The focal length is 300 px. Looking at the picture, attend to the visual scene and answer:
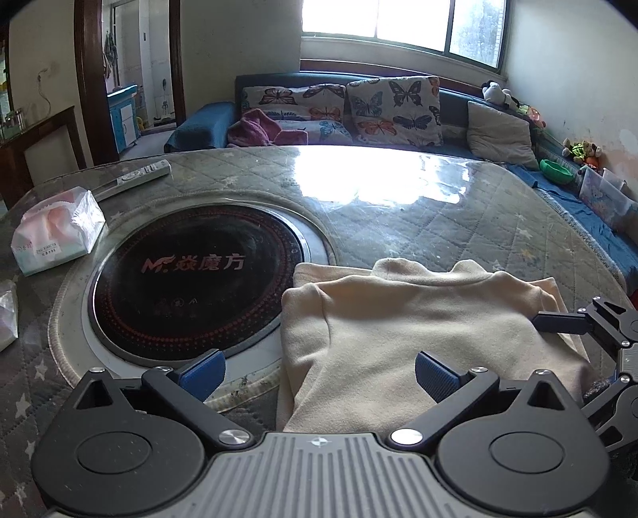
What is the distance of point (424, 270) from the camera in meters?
0.26

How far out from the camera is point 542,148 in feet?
5.45

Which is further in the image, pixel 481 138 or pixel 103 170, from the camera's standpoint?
pixel 481 138

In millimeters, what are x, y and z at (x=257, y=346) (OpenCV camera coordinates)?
(-48, 50, 218)

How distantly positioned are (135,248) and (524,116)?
8.599ft

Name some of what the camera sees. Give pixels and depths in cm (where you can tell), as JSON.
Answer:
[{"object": "cream garment", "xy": [419, 331], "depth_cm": 20.7}, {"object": "round glass-covered tabletop", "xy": [399, 223]}, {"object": "butterfly-cushioned sofa", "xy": [359, 108], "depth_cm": 156.0}, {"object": "tissue pack", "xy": [60, 235]}, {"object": "black induction cooker", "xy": [191, 279], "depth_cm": 26.4}, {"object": "remote control", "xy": [136, 177], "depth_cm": 39.8}]

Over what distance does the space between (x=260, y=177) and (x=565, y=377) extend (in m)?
0.45

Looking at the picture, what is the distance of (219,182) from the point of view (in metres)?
0.41

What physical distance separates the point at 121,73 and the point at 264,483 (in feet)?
15.02

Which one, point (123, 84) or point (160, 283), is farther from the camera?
point (123, 84)

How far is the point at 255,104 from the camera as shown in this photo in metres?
1.49

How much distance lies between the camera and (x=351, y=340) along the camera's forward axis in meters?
0.20

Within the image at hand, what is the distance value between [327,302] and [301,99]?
1.68m

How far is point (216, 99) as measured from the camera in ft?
5.24

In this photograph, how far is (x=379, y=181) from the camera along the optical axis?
429 mm

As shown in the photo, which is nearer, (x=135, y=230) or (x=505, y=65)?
(x=135, y=230)

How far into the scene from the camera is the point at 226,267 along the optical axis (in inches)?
10.99

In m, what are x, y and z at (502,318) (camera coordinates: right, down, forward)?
(0.156, 0.032, 0.218)
